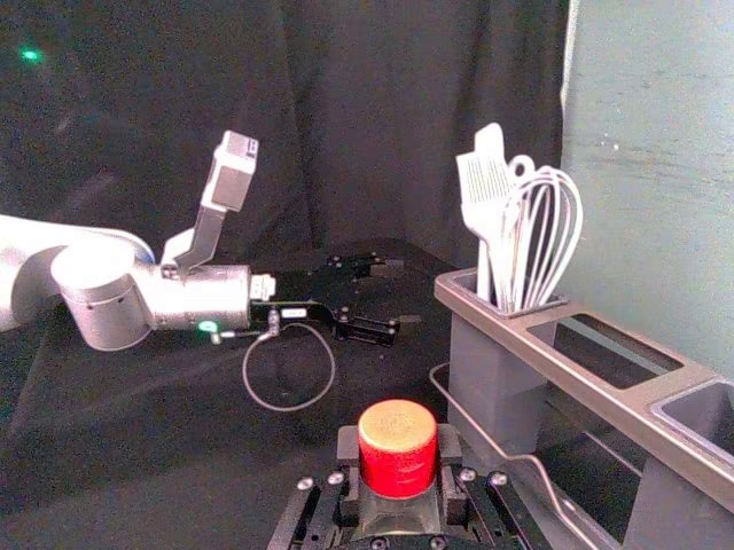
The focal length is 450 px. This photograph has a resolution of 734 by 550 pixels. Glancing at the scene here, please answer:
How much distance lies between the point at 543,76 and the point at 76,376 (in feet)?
2.819

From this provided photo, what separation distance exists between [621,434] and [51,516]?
0.468 meters

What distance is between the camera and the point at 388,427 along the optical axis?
0.143m

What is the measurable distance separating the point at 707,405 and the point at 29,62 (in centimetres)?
85.3

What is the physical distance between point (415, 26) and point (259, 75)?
27.8 cm

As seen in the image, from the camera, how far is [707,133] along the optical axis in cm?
64.7

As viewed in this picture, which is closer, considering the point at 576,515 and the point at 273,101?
the point at 576,515

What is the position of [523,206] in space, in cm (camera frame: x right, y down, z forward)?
(9.5, -4.2, 27.1)

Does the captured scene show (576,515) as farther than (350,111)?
No

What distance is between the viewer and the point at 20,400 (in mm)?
465

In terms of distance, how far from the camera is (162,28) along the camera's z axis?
2.189 feet

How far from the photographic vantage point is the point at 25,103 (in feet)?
2.155

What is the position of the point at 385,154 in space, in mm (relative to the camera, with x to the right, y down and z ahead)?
(37, -230, 848)

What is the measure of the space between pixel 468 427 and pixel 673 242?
59.8 cm

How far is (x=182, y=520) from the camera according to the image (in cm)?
32.9

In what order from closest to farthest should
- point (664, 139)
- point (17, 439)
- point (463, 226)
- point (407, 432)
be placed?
point (407, 432) → point (17, 439) → point (664, 139) → point (463, 226)

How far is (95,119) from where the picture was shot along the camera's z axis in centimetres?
68.8

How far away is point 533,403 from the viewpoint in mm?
302

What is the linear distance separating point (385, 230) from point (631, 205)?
0.442 meters

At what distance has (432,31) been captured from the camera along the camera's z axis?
0.775m

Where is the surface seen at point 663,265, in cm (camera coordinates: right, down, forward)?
(49.2, -1.8, 74.0)

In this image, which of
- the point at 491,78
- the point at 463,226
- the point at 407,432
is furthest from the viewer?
the point at 463,226

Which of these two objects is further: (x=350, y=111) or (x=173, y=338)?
(x=350, y=111)
